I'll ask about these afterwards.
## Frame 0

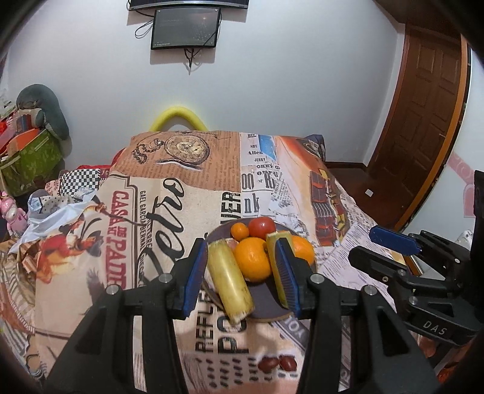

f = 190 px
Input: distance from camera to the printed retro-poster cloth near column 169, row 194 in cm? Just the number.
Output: 35.8
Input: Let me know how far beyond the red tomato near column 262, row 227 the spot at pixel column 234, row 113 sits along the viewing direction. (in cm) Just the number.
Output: 93.1
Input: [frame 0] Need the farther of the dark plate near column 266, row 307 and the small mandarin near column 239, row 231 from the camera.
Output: small mandarin
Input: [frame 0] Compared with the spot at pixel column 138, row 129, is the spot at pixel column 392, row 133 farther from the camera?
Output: Yes.
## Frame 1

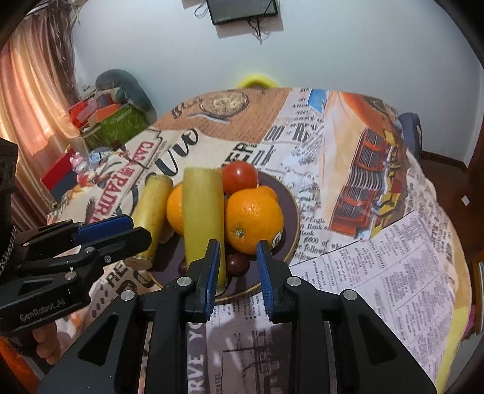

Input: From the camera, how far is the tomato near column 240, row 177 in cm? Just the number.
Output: 21.5
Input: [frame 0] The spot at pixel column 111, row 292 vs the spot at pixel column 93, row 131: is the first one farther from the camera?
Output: No.
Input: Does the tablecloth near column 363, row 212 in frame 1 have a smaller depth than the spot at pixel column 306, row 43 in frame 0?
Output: Yes.
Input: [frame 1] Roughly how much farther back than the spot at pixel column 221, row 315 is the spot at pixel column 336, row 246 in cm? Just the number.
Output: 2.3
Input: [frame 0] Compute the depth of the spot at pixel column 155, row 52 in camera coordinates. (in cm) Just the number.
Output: 79.3
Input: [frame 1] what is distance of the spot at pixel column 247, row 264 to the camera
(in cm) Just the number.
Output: 17.1
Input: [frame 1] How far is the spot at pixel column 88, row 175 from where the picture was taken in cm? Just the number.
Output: 33.1
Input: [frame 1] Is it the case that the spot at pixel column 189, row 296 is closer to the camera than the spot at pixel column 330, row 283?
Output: Yes.
